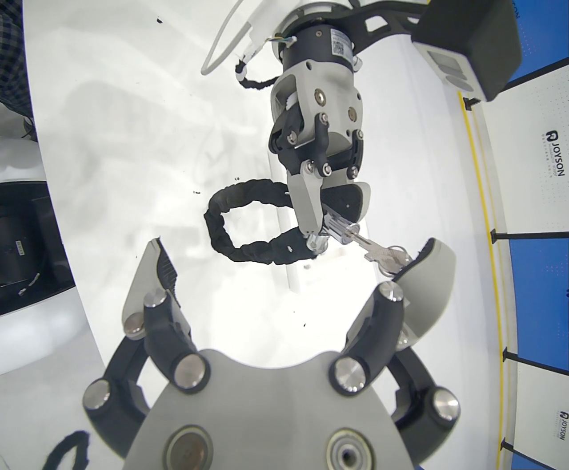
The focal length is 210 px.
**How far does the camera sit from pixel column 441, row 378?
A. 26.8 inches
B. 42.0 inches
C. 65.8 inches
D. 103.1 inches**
C

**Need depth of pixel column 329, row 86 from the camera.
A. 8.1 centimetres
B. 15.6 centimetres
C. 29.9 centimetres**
B

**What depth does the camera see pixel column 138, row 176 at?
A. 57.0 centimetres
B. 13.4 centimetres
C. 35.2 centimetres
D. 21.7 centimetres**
C

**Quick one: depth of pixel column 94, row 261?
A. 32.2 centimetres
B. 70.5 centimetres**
A

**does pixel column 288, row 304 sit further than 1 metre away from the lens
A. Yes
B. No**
B

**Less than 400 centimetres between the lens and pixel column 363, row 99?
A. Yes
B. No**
A

